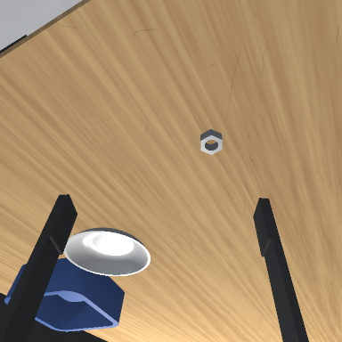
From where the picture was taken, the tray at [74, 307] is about 0.42 metres away.
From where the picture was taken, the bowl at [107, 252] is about 0.32 metres away.
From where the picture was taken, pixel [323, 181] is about 0.23 metres away.
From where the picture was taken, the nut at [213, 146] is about 0.21 metres away.
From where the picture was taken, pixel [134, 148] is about 0.22 metres away.
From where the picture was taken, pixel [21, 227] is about 0.30 metres away.
